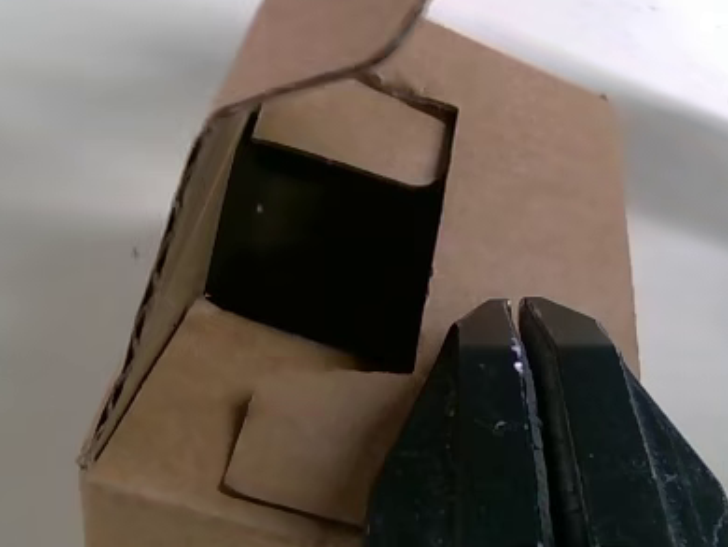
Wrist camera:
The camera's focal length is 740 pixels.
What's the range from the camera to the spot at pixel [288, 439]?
roughly 9 centimetres

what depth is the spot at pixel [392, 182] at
roughly 12 centimetres

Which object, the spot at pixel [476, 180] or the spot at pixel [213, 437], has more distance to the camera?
the spot at pixel [476, 180]

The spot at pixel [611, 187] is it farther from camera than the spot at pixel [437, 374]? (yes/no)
yes

